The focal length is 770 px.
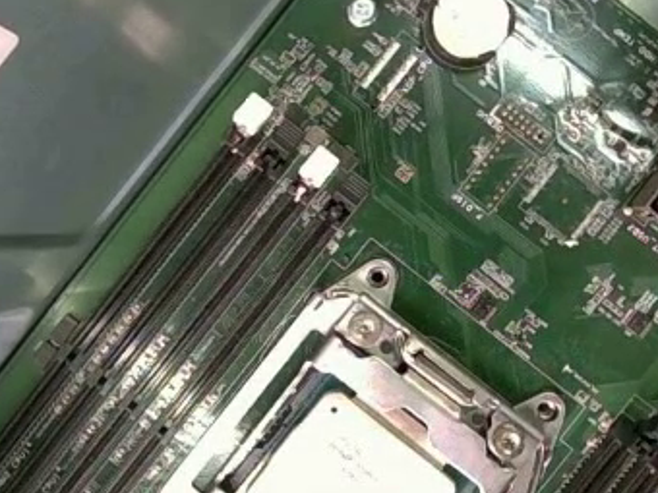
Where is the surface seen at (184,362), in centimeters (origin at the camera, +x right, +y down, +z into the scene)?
(-3.8, 3.0, 20.0)

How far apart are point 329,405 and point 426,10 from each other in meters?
0.104

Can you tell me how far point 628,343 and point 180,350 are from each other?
0.382 ft

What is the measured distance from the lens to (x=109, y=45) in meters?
0.127

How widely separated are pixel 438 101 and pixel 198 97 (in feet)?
0.205

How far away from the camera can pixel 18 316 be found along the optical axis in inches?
7.72

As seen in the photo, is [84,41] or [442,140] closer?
[84,41]

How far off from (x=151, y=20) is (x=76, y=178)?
0.136ft

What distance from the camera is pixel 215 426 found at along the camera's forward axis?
201 millimetres

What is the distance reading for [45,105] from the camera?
12.1 cm

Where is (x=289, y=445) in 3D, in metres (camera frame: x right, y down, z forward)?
(-0.010, 0.050, 0.195)

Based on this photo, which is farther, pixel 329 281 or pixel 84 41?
pixel 329 281

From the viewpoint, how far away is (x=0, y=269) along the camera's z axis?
0.518 feet

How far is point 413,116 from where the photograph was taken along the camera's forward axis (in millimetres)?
200

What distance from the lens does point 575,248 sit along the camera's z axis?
0.201 meters

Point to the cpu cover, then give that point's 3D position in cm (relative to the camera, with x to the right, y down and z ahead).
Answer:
(434,393), at (2.6, 3.7, 19.6)

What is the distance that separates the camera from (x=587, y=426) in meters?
0.202
